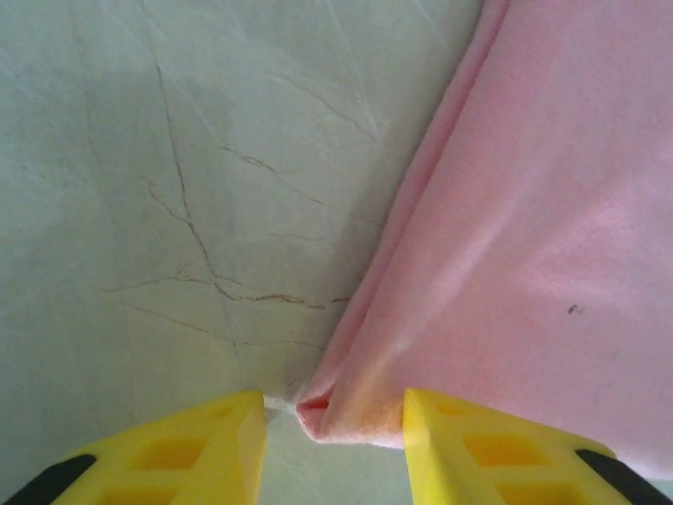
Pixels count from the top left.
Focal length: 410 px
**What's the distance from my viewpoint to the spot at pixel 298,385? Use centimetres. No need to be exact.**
about 10 centimetres

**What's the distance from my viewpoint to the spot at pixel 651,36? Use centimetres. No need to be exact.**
about 11 centimetres

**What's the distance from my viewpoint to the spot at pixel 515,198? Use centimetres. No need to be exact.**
about 10 centimetres

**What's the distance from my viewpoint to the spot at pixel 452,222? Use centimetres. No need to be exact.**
about 10 centimetres

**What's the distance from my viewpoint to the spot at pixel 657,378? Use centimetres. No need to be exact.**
about 14 centimetres

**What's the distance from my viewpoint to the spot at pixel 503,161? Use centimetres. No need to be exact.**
about 10 centimetres

